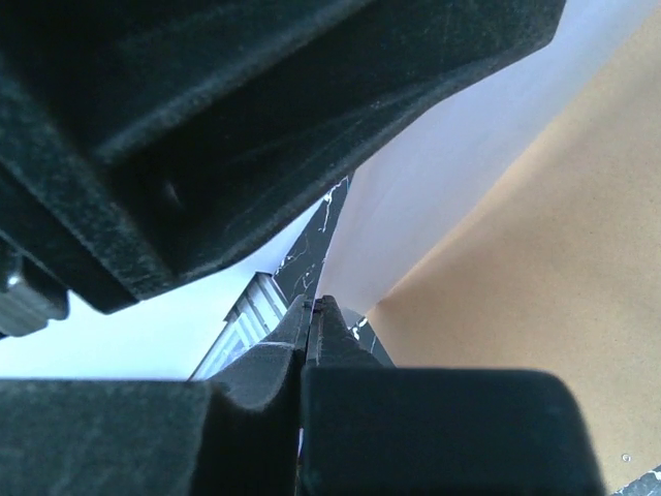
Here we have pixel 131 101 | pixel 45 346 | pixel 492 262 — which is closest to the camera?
pixel 131 101

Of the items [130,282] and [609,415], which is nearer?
[130,282]

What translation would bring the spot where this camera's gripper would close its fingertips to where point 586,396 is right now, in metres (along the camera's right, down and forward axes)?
(0.195, 0.090, 0.175)

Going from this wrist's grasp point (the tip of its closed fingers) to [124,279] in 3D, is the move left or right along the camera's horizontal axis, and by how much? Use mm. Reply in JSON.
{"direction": "left", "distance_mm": 20}

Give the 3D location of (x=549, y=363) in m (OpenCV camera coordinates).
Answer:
(0.172, 0.090, 0.346)

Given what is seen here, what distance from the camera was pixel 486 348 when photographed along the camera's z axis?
0.38 meters

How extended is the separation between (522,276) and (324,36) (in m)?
0.36

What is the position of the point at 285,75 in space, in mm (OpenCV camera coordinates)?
(-6, -24, 63)

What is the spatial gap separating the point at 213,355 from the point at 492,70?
0.65 meters

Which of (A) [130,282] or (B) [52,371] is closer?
(A) [130,282]

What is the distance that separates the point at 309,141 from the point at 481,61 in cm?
3.3

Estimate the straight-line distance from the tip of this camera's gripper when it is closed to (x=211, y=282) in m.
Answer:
0.46

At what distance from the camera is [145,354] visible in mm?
611

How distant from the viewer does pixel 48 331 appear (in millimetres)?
508

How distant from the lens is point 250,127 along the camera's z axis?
0.217ft

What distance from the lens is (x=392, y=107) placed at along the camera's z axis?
0.07 metres

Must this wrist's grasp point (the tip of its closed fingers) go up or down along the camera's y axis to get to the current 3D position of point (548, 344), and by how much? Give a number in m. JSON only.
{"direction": "down", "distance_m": 0.057}

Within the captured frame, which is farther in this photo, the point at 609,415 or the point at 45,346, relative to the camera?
the point at 45,346

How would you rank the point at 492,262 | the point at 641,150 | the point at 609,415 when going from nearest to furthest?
the point at 609,415
the point at 641,150
the point at 492,262

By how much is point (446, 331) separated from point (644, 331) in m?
0.15

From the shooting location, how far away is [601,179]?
351mm

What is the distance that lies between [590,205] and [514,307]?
0.332 feet

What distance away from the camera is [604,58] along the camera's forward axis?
370 mm

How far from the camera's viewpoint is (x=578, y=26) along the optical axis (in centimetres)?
36.1

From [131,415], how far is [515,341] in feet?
1.25

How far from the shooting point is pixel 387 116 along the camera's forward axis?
72 millimetres

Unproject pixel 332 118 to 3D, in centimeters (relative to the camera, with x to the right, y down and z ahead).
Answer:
(0.0, -2.1, 7.1)
